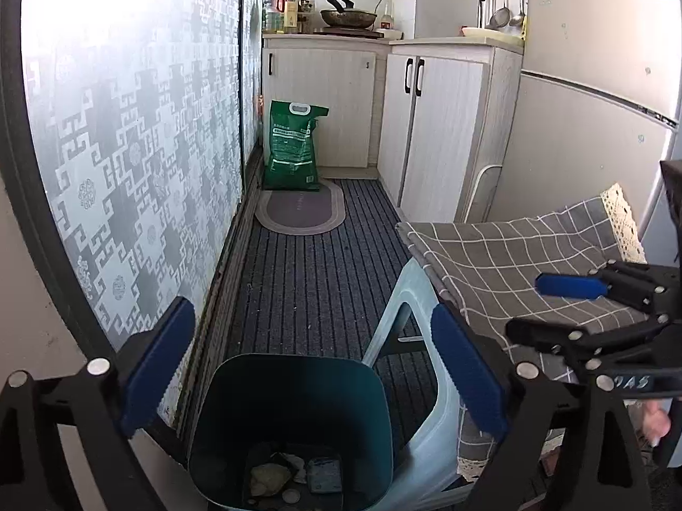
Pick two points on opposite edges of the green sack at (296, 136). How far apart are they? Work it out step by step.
Real size: about 40.7 cm
Opposite edges: (291, 189), (300, 103)
Size in pixels = sqrt((300 - 291)^2 + (189 - 103)^2) = 86 px
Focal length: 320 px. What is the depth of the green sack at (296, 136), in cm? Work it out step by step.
Depth = focal length * real size / size in pixels = 320 * 40.7 / 86 = 151.4 cm
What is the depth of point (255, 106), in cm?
160.3
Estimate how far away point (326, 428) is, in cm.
47.0
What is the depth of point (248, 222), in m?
1.16
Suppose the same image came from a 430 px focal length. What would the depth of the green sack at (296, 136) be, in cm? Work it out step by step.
Depth = focal length * real size / size in pixels = 430 * 40.7 / 86 = 203.5 cm
